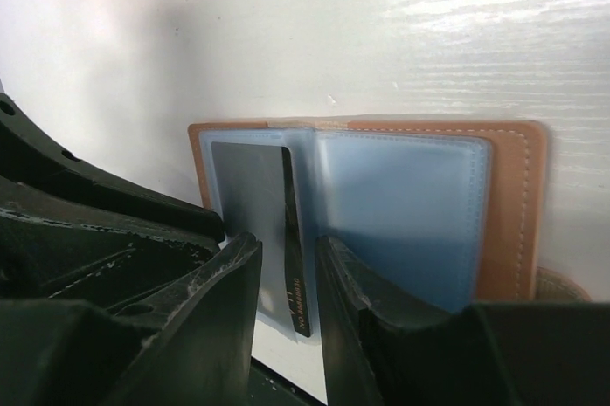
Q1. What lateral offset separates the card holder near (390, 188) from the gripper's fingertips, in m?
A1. right: 0.034 m

